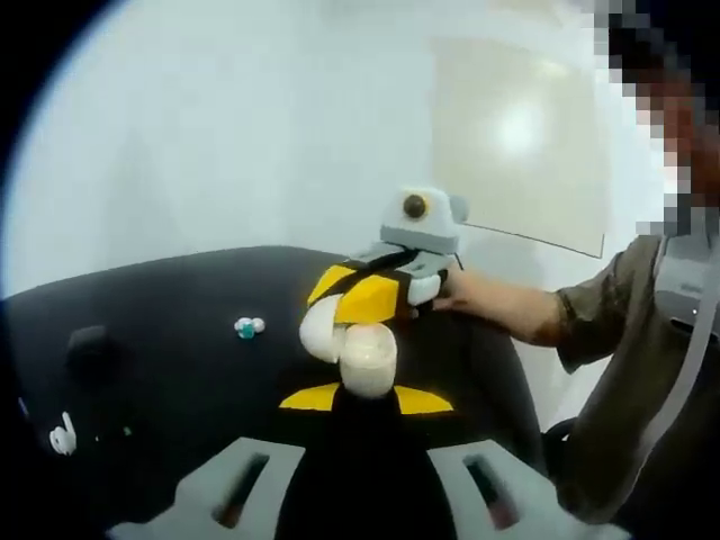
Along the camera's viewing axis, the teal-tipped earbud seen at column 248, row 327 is 18.3 centimeters out.
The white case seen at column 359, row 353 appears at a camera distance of 10.7 centimeters.
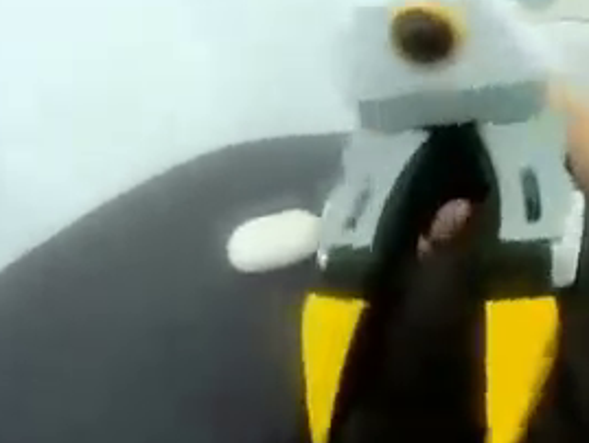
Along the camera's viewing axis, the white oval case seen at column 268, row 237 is 29.1 centimeters out.
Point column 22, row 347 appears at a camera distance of 28.8 centimeters.
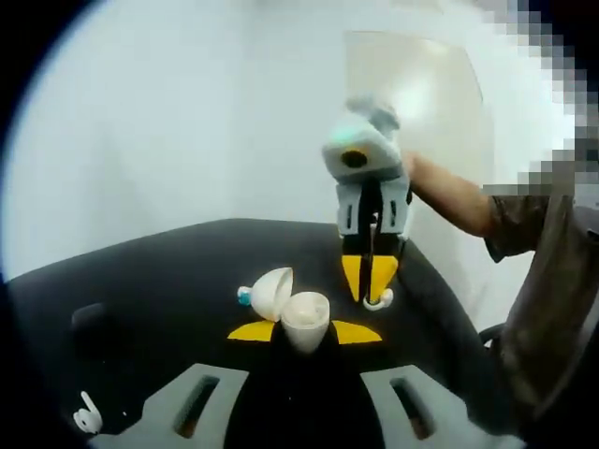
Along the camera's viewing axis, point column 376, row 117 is 14.6 centimeters out.
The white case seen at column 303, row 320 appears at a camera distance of 9.8 centimeters.
